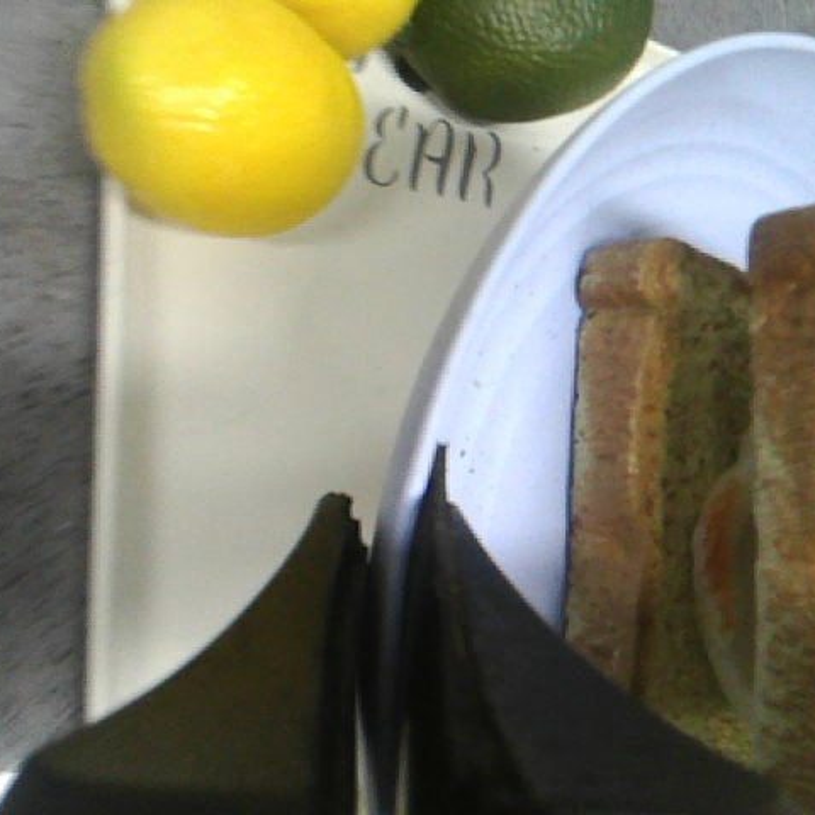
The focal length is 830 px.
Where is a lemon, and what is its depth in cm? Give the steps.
Pixel: (223, 114)
Opposite edges: (84, 118), (362, 118)
Apparent size = 362 - 84 = 278 px
True size ≈ 6.7 cm
Distance = focal length * true size / apparent size = 830 * 6.7 / 278 = 20.0 cm
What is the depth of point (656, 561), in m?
0.161
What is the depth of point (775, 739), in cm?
13.7
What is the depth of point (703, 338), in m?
0.174
